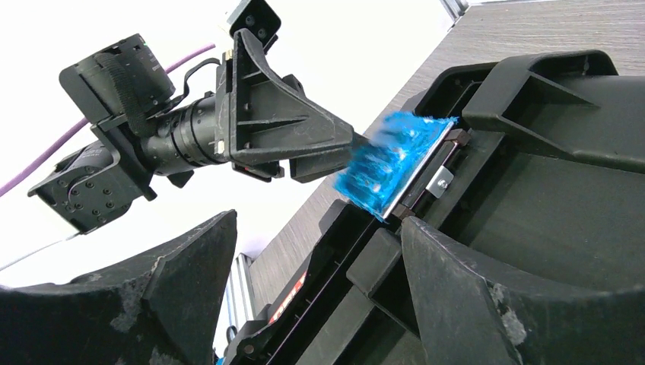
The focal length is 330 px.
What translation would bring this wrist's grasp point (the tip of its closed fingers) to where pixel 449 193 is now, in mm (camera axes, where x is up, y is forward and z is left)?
(12, 7, -63)

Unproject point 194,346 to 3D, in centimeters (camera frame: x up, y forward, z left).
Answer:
(-5.1, 10.3, 4.1)

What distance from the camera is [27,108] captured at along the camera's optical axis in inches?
21.00

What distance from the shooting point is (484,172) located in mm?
152

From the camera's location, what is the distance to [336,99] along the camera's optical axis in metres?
0.703

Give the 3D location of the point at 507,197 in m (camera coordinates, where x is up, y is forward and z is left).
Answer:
(-0.006, 0.145, -0.081)

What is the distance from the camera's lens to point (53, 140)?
1.847 ft

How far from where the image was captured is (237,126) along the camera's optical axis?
22.2 cm

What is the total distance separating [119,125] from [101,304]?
0.267 m

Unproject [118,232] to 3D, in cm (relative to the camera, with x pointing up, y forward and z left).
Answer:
(-10.1, 67.5, 42.7)

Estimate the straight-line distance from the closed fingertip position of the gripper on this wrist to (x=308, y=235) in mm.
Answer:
489

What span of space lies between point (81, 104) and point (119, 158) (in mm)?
49

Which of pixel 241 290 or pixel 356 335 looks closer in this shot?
pixel 356 335

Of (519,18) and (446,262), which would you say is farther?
(519,18)

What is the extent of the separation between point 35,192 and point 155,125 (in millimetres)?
110

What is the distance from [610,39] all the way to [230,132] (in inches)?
17.98

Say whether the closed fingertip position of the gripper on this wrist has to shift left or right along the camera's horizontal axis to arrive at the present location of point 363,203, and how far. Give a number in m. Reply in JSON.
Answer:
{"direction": "right", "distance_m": 0.026}

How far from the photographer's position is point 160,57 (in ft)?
1.857

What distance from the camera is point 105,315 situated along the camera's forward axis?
61 mm

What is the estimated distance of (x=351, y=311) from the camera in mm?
187

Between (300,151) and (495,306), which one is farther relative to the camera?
(300,151)

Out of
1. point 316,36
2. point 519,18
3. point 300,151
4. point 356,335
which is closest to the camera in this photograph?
point 356,335

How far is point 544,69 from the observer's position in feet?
0.504

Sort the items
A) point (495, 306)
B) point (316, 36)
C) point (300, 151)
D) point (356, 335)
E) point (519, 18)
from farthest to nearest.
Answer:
point (316, 36) > point (519, 18) > point (300, 151) > point (356, 335) > point (495, 306)

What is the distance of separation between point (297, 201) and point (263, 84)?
55.3cm

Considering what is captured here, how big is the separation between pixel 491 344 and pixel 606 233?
0.258 feet

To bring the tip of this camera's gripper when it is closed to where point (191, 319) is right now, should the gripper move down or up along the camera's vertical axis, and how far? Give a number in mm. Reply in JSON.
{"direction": "down", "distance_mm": 25}
